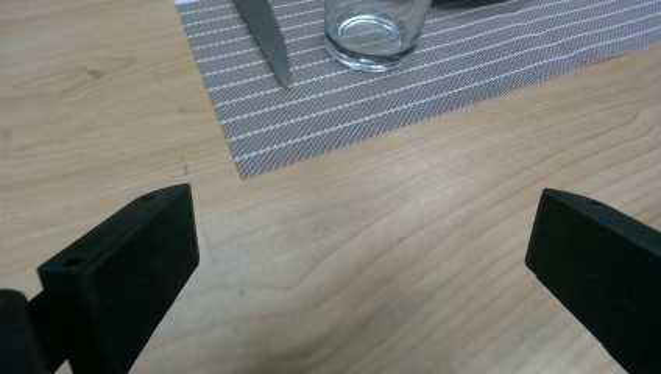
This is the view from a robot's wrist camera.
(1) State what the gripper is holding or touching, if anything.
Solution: Nothing; its jaws are empty.
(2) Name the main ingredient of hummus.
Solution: Chickpeas
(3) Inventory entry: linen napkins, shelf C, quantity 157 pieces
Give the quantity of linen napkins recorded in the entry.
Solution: 157 pieces
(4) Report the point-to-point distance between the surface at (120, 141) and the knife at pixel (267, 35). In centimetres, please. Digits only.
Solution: 10.6
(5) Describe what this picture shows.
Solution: Two black gripper jaws are open above a light wooden table, with a clear glass and a pointed blade on a grey striped mat at the top.
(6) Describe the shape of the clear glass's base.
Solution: The base of the glass is round.
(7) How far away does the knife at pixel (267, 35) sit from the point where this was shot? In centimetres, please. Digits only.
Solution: 21.0
